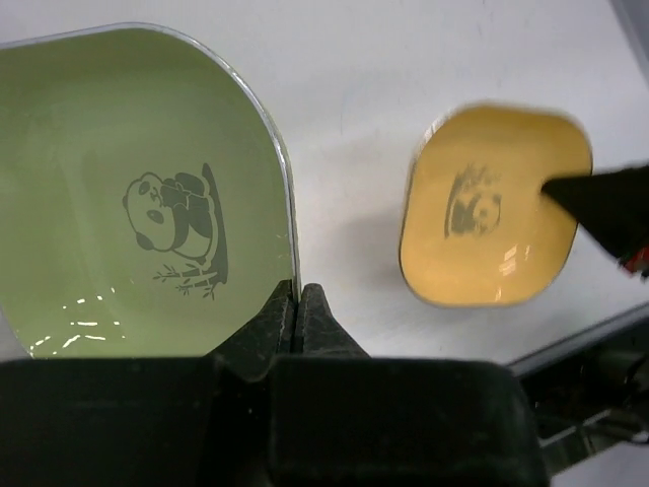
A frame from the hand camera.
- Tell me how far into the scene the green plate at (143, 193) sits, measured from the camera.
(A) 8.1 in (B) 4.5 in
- A
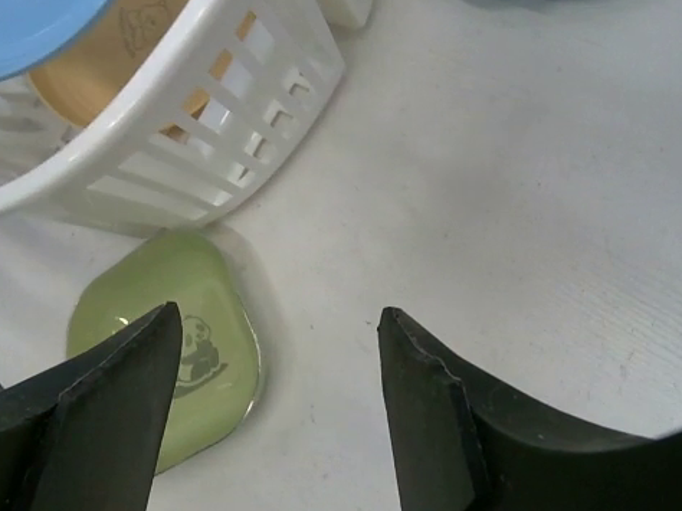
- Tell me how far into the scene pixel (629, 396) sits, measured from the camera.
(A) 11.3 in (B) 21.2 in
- A
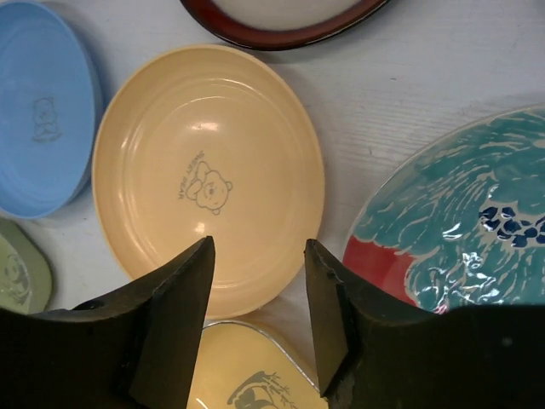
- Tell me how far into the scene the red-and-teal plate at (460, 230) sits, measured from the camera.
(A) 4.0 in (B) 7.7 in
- B
